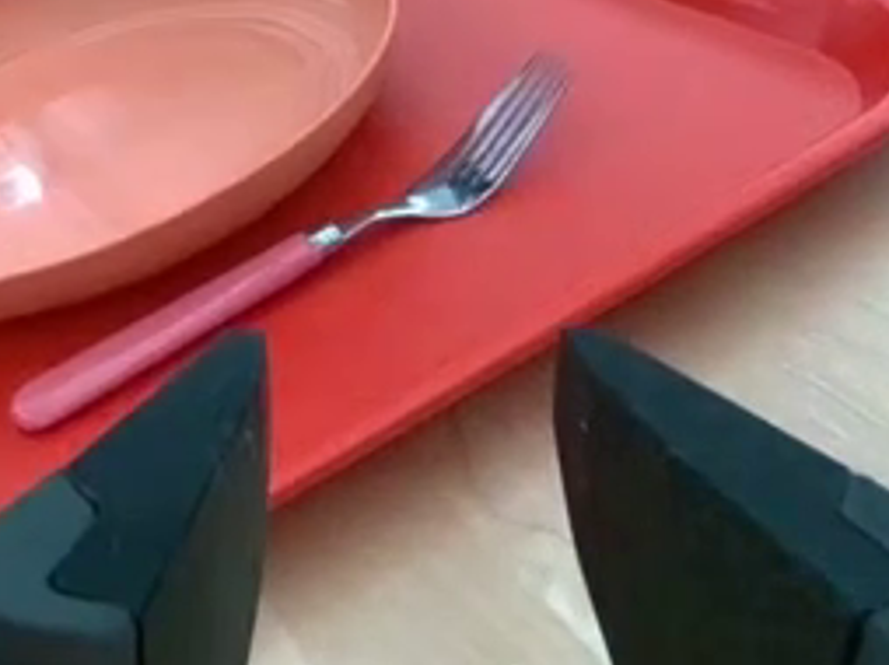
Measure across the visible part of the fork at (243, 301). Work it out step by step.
Actual span ~ 18.8 cm
Opposite edges: (45, 429), (558, 100)
Apparent span = sqrt((558 - 45)**2 + (429 - 100)**2) = 609 px
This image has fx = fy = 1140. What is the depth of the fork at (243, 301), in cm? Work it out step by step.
Depth = focal length * actual span / apparent span = 1140 * 18.8 / 609 = 35.2 cm
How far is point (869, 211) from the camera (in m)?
0.301
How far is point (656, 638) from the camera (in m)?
0.082
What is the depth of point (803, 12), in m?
0.369
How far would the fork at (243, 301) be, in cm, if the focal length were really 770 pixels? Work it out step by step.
Depth = focal length * actual span / apparent span = 770 * 18.8 / 609 = 23.8 cm
